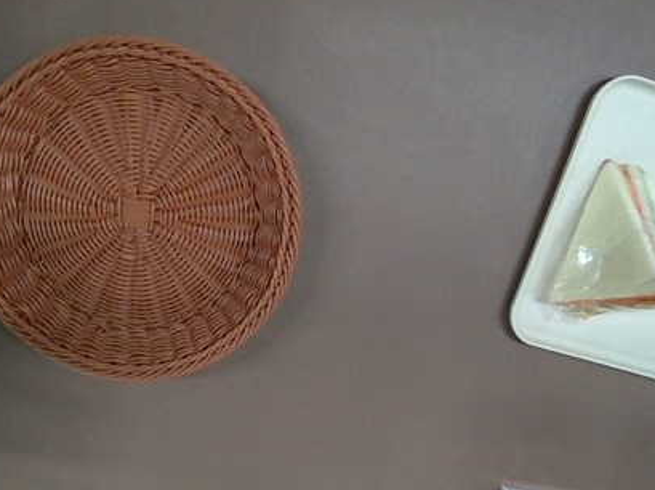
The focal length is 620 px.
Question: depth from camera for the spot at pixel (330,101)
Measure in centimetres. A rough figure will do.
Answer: 58 centimetres

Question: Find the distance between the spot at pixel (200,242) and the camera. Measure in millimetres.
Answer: 575 millimetres

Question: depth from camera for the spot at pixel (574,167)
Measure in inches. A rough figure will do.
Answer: 24 inches

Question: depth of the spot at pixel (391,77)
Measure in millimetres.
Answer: 583 millimetres

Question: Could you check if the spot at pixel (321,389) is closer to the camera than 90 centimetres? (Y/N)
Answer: Y

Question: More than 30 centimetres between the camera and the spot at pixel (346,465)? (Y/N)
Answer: Y

